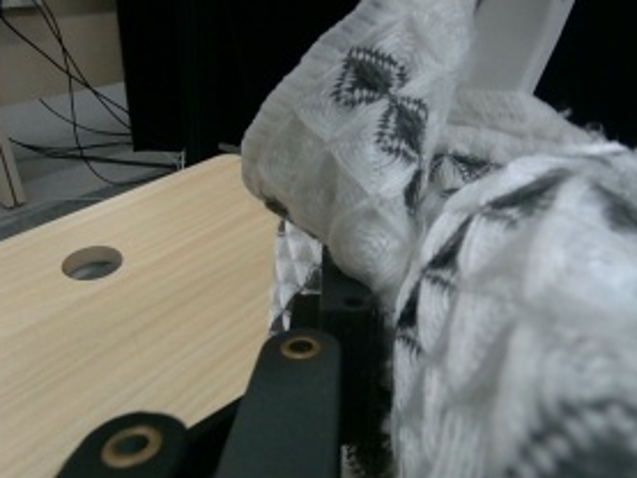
For this image, determine the depth of the spot at (33, 70).
A: 76.7 centimetres
B: 145.4 centimetres
Answer: B
For this image, determine the depth of the spot at (123, 380).
A: 17.2 centimetres
B: 34.5 centimetres
C: 12.1 centimetres
D: 24.3 centimetres
Answer: B
For this image, determine the depth of the spot at (79, 421).
A: 31.7 centimetres
B: 16.5 centimetres
Answer: A
For this image, determine the depth of the spot at (359, 159).
A: 9.3 centimetres
B: 5.2 centimetres
C: 16.5 centimetres
Answer: A
For this image, determine the depth of the spot at (1, 125).
A: 45.0 centimetres
B: 148.1 centimetres
C: 67.0 centimetres
D: 99.6 centimetres
Answer: B
For this image, determine the depth of the spot at (24, 329).
A: 80.8 centimetres
B: 37.5 centimetres
C: 17.4 centimetres
D: 173.9 centimetres
Answer: B
Check whether the distance from the camera to the spot at (189, 410) is below 21 centimetres.
A: Yes
B: No
Answer: B
